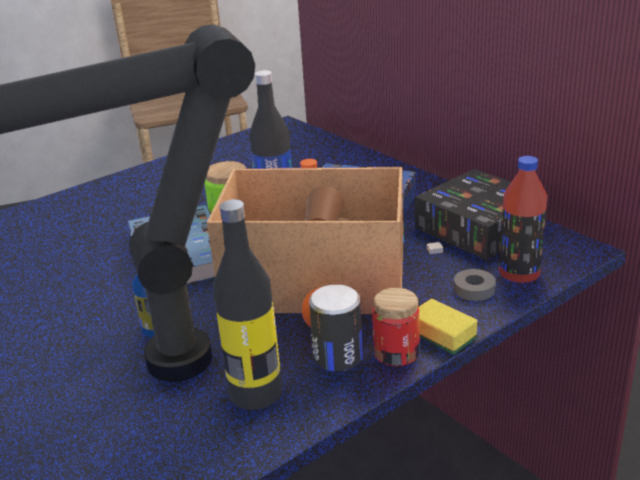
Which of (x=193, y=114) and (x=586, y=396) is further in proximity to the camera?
(x=586, y=396)

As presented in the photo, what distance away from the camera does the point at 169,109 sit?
9.962ft

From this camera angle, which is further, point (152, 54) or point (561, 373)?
point (561, 373)

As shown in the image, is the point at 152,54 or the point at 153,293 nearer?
the point at 152,54

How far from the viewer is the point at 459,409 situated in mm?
2070

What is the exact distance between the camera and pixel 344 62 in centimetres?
193.8

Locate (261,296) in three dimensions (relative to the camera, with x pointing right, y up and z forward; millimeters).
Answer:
(-76, -73, 1009)

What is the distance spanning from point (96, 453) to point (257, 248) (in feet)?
1.276

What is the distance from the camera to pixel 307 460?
1.027 meters

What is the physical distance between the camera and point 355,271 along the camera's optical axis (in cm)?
123.4

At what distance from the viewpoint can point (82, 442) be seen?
1052mm

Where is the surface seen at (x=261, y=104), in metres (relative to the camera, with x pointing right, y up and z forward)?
(-0.109, 0.252, 1.455)

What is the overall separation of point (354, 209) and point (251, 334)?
442mm

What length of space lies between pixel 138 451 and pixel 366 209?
0.592 meters

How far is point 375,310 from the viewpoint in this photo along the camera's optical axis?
1.125 metres

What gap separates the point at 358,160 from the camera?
1810mm

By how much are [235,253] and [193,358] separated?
23.2 centimetres
